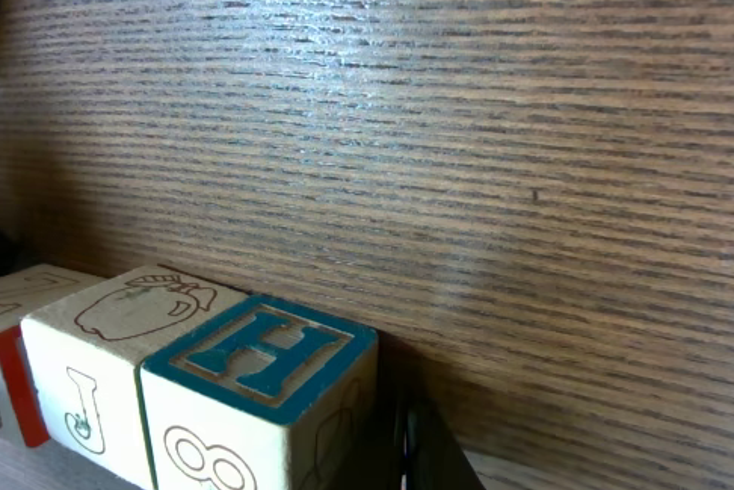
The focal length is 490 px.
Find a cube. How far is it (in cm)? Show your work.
Pixel: (257, 386)
Endpoints: (145, 400), (372, 400)
Apparent size = 372 - 145 = 227 px
True size: about 3.8 cm
Distance from the camera = focal length * true size / apparent size = 490 * 3.8 / 227 = 8.2 cm
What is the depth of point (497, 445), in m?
0.091
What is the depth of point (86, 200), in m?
0.118
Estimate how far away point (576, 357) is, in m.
0.080
